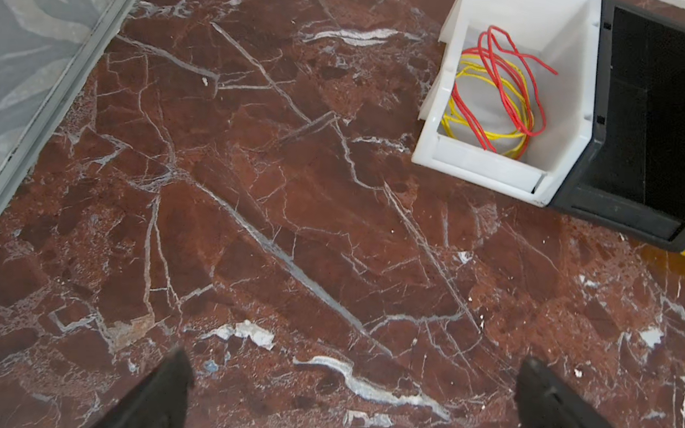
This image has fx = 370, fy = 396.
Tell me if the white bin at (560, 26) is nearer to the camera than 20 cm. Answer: No.
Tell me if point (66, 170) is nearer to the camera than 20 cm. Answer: No.
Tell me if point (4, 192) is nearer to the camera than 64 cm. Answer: Yes.
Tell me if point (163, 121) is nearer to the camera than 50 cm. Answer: Yes.
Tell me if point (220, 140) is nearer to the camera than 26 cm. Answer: No.
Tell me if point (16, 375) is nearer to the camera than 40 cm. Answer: Yes.
